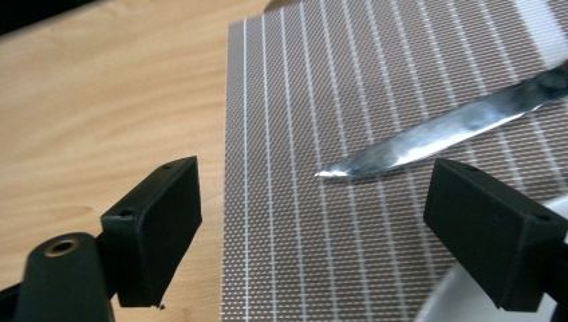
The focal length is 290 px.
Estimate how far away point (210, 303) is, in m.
0.133
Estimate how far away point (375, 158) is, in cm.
13.2
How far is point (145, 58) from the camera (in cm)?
20.9
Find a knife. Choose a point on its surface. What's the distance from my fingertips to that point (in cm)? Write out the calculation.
Where the fingertips would meet: at (306, 177), depth ≈ 11.2 cm
Knife: at (442, 132), depth ≈ 12.7 cm
Ahead = object depth − fingertip depth = 12.7 − 11.2 = 1.5 cm
Right of the fingertips ≈ 6.1 cm
Down from the fingertips ≈ -1.9 cm
Distance = √(ahead² + right² + down²) = √(1.5² + 6.1² + (-1.9)²) = 6.6 cm
